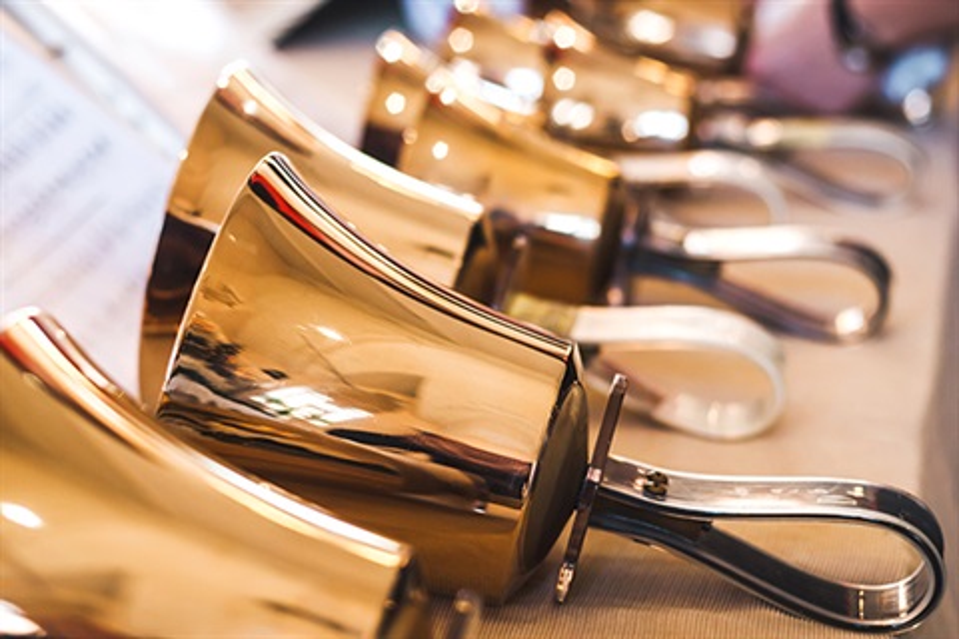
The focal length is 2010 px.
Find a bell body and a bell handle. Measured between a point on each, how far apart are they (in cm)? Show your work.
Bell body: at (378, 392), depth ~ 66.1 cm
Bell handle: at (782, 502), depth ~ 71.4 cm
Gap in the image plane ~ 14.7 cm
Depth gap = 71.4 - 66.1 = 5.3 cm
Straight-line distance = sqrt(gap in the image plane**2 + depth gap**2) = sqrt(14.7**2 + 5.3**2) = 15.6 cm
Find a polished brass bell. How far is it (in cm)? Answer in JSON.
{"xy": [440, 256], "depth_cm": 76.3}
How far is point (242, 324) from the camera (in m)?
0.658
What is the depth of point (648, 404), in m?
0.852
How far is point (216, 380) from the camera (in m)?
0.658
